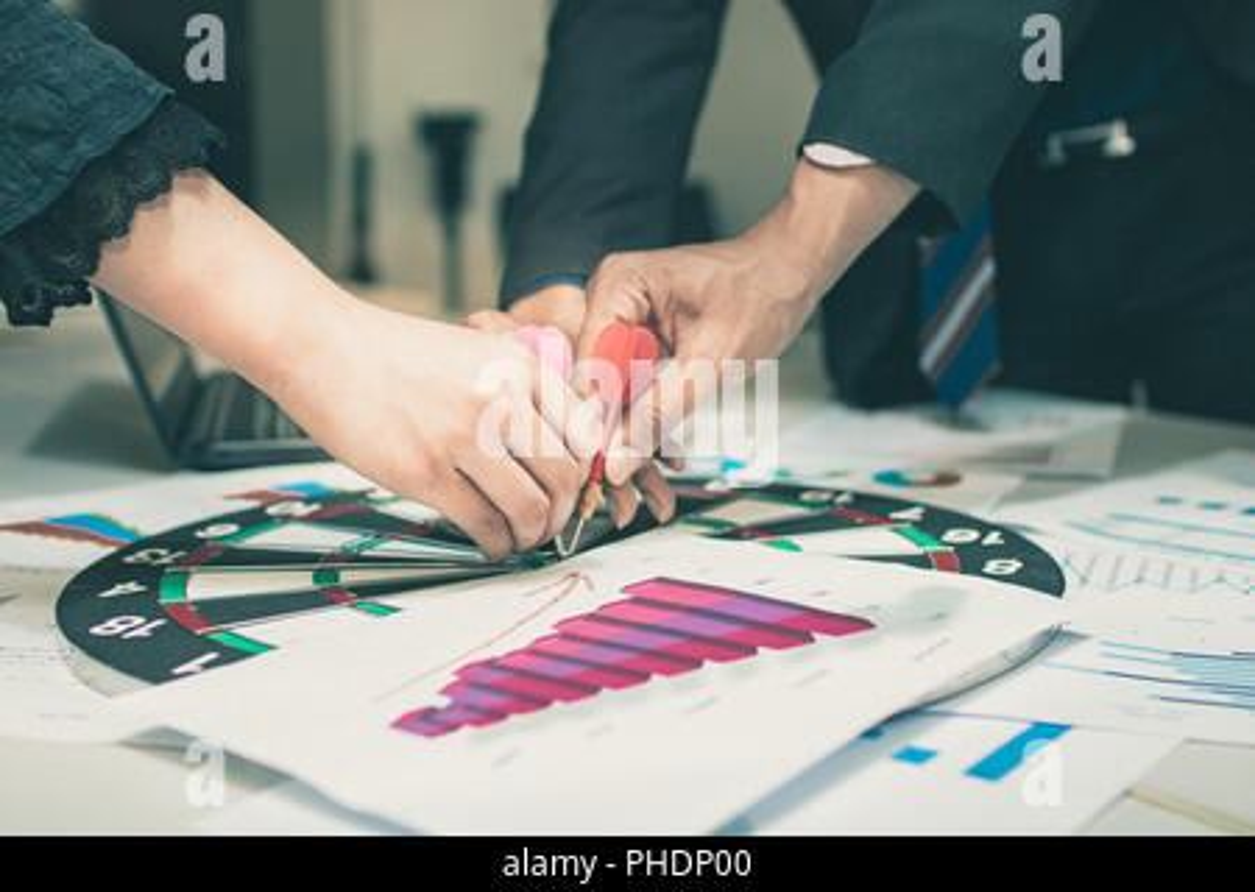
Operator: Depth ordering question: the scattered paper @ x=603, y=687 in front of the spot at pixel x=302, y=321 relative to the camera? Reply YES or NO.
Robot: YES
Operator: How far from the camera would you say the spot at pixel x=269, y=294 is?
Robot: The spot at pixel x=269, y=294 lies at roughly 774 millimeters from the camera.
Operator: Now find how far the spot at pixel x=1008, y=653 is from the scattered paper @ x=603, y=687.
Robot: Straight-line distance, the scattered paper @ x=603, y=687 to the spot at pixel x=1008, y=653: 161 millimeters.
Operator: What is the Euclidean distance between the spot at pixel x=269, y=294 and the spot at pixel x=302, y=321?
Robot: Going straight from the spot at pixel x=269, y=294 to the spot at pixel x=302, y=321 covers 19 millimeters.
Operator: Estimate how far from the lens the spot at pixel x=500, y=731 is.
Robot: The camera is separated from the spot at pixel x=500, y=731 by 612 millimeters.
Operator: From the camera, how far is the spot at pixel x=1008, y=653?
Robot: Measured from the camera, the spot at pixel x=1008, y=653 is 683 millimeters away.
